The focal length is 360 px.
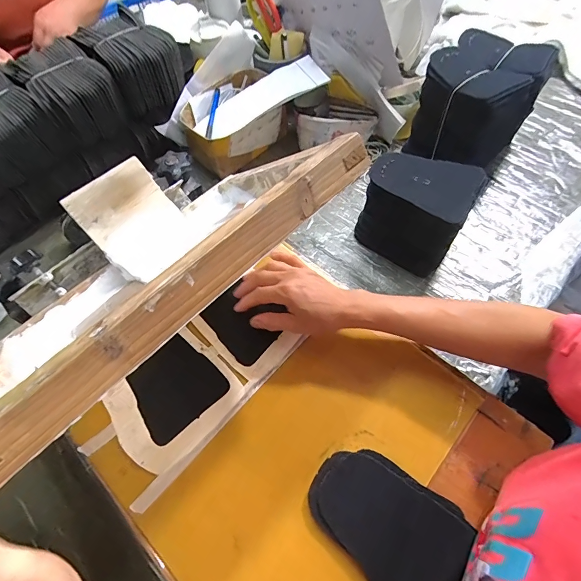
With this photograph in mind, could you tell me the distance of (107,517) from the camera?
407mm

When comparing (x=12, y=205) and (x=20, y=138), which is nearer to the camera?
(x=20, y=138)

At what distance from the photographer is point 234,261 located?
0.251 meters

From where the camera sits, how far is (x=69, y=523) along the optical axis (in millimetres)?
402

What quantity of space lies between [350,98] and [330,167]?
456 millimetres

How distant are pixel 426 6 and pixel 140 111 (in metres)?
0.546

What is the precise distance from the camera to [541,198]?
59.9 centimetres

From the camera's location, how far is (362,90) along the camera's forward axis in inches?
24.70

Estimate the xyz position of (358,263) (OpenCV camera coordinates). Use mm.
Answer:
(107, -43, 560)

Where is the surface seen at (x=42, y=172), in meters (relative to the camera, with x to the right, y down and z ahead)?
(-0.404, -0.192, 0.580)

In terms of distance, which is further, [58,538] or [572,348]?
[58,538]

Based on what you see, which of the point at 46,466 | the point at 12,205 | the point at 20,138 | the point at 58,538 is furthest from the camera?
the point at 12,205

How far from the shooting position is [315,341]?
440mm

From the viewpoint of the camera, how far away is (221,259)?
0.245 m

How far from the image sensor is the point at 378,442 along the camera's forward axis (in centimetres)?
38.8

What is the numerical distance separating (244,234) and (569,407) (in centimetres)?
30.3

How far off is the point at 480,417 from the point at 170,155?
51.5 cm

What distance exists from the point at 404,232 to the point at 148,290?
383 millimetres

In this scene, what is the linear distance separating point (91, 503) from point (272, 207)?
16.13 inches

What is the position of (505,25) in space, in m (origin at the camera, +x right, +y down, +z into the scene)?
(0.560, -0.689, 0.924)

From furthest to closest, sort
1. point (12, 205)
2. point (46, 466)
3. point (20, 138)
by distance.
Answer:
1. point (12, 205)
2. point (20, 138)
3. point (46, 466)

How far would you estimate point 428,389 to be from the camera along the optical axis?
1.367 feet
